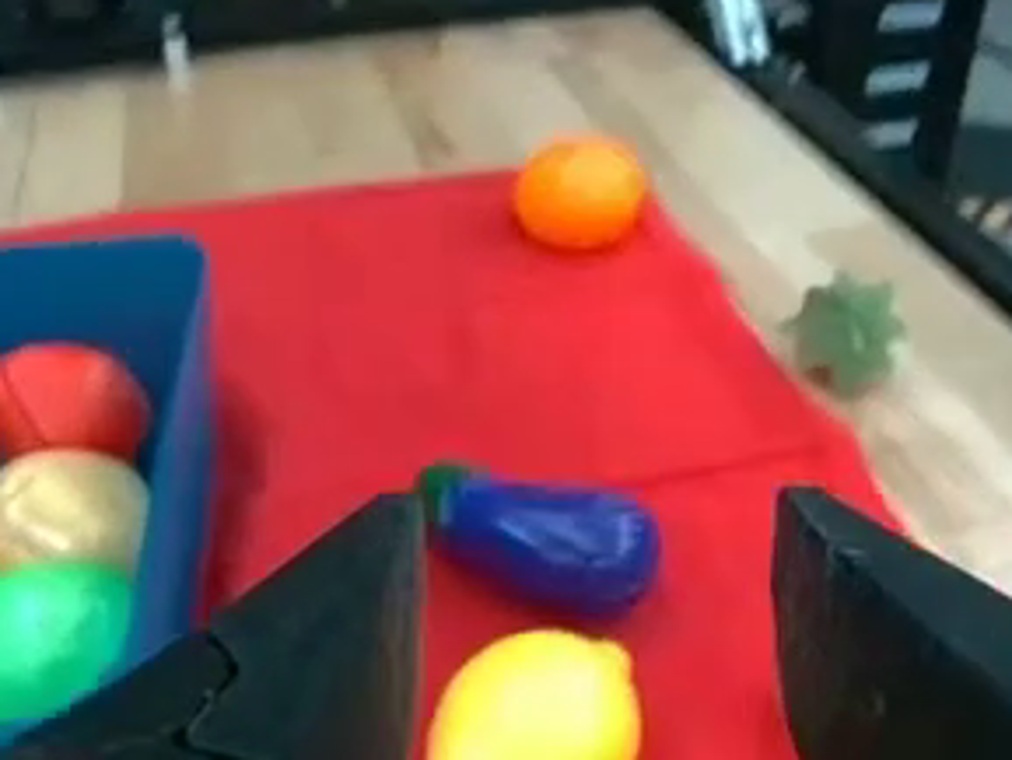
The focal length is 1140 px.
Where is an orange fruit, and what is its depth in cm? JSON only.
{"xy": [579, 187], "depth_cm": 45.8}
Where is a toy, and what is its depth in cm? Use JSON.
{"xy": [534, 730], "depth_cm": 23.5}
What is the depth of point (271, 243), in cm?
48.1
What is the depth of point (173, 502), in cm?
27.2
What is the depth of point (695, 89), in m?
0.621
